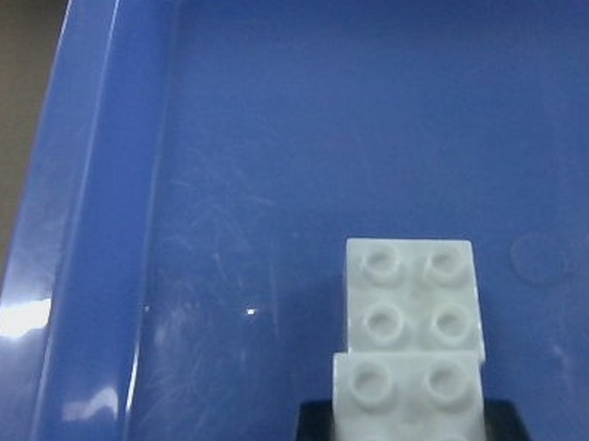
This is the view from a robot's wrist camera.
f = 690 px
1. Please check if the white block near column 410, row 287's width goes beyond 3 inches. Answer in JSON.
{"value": false}
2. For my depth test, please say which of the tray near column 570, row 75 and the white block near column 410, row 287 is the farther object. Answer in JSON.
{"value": "tray"}
